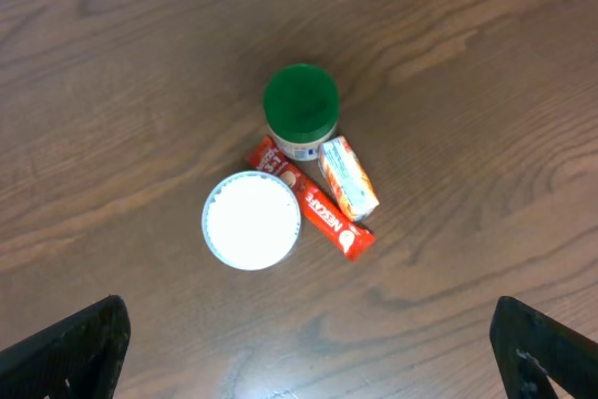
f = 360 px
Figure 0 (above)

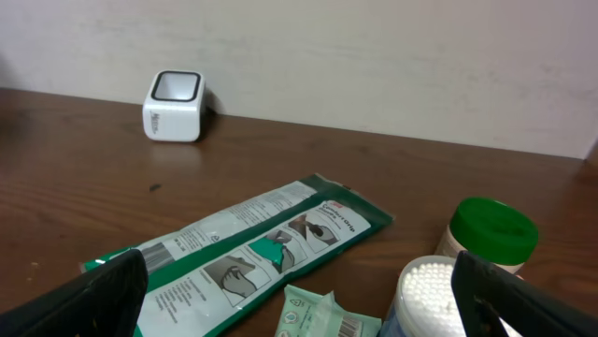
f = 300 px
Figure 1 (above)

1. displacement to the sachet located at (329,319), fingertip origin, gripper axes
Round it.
3 centimeters right / 14 centimeters down / 9 centimeters forward
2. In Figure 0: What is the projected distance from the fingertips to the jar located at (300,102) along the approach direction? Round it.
About 24 centimeters
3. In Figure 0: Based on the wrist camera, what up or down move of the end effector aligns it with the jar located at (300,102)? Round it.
2 centimeters up
